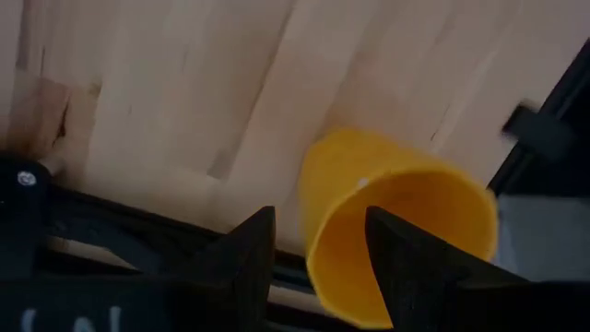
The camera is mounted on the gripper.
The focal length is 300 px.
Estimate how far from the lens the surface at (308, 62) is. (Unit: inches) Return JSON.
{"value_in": 7.7}
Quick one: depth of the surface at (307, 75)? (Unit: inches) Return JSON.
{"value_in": 7.8}
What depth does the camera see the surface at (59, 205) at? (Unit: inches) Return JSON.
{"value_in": 7.6}
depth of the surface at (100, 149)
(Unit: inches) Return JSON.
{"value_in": 7.7}
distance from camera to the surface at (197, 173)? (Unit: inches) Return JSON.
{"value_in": 8.4}
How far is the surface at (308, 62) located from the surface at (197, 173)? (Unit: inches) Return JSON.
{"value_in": 4.3}
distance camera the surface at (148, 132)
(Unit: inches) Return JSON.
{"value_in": 7.7}
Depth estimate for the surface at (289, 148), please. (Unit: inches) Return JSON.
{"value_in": 8.5}
